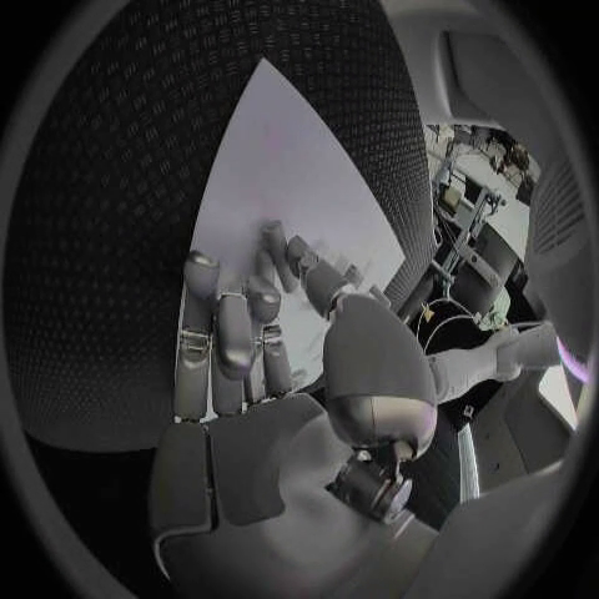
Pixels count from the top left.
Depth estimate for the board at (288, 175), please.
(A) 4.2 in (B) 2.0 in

A

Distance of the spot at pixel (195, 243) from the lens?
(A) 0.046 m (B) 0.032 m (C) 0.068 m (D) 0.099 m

D

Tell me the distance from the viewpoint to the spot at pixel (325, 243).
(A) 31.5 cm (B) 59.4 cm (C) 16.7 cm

C

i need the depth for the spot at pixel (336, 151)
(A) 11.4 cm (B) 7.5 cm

A

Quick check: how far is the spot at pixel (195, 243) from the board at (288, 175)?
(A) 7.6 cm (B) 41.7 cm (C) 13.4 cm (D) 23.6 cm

A

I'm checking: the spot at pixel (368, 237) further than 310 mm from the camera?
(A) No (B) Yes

A

